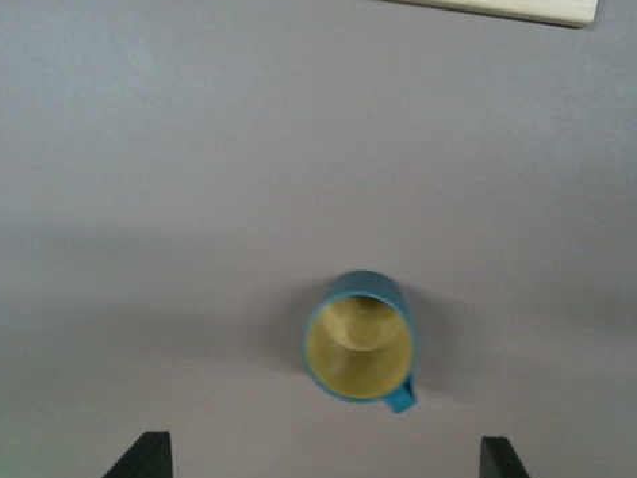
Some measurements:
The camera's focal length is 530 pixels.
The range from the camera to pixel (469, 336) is 45.5 cm.
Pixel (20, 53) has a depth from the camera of 46.8 cm.
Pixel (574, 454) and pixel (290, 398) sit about 26.9 cm from each other.
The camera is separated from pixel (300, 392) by 48.1 cm.
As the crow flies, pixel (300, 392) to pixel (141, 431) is 16.0 cm.
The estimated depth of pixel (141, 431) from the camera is 50.4 cm.
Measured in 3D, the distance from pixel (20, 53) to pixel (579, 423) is 58.6 cm.
